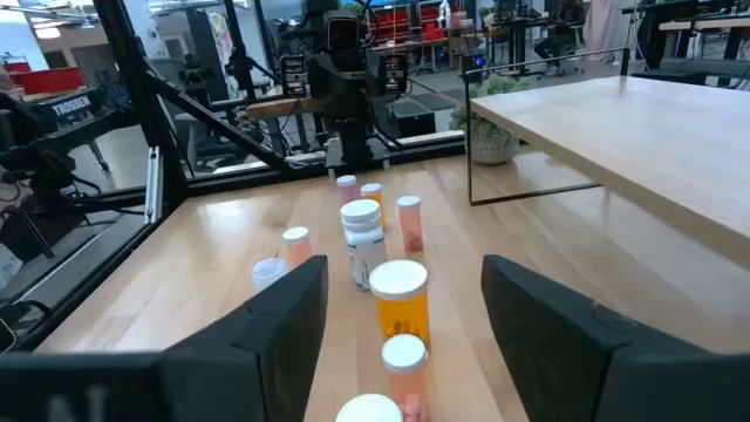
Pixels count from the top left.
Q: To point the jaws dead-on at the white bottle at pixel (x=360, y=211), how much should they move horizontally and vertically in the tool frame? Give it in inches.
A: Shift 0.9 inches to the left and 2.9 inches down.
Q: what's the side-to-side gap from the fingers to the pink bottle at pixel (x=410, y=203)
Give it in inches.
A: Best guess: 1.2 inches to the right.
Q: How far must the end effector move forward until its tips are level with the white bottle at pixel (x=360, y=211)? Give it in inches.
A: Estimated 9.8 inches.
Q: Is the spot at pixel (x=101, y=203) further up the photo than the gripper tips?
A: Yes.
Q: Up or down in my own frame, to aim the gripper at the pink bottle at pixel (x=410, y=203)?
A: To aim directly at the pink bottle at pixel (x=410, y=203), the end effector must shift, in its own frame, down.
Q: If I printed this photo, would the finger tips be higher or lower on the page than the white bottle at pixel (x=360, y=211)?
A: In the photo, the finger tips appear lower than the white bottle at pixel (x=360, y=211).
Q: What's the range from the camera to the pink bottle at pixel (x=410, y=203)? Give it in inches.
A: 16.7 inches from the camera.
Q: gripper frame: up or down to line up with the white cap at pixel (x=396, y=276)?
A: In the tool frame, the vertical direction toward the white cap at pixel (x=396, y=276) is down.
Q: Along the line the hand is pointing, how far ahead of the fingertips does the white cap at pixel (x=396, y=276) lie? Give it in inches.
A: Roughly 6.4 inches ahead of the tips.
